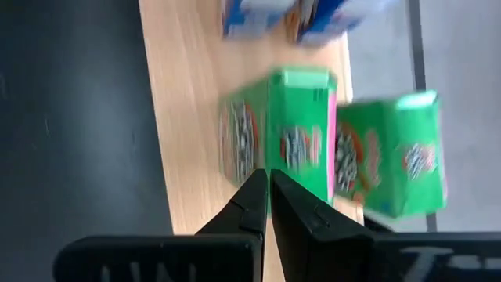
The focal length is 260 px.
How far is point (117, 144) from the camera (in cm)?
25.7
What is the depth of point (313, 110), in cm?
12.5
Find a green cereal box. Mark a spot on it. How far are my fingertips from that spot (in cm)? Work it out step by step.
Where the fingertips would meet: pixel (273, 184), depth ≈ 10.9 cm
Green cereal box: pixel (390, 177), depth ≈ 15.0 cm
Ahead = object depth - fingertip depth = 15.0 - 10.9 = 4.1 cm
Right of the fingertips ≈ 7.3 cm
Down from the fingertips ≈ 0.3 cm
Total distance = √(ahead² + right² + down²) = √(4.1² + 7.3² + 0.3²) = 8.4 cm
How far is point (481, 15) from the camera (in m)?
1.470
